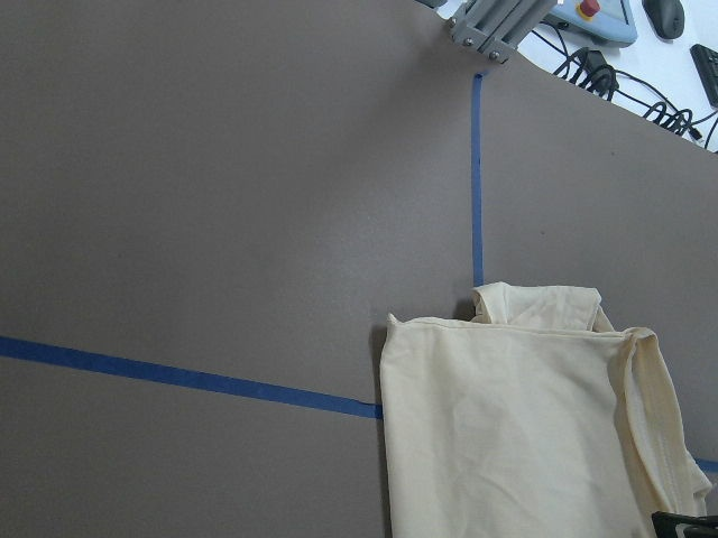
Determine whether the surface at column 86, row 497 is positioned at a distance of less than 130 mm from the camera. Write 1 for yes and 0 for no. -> 0
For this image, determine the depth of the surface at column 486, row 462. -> about 355 mm
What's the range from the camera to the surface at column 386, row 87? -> about 456 mm
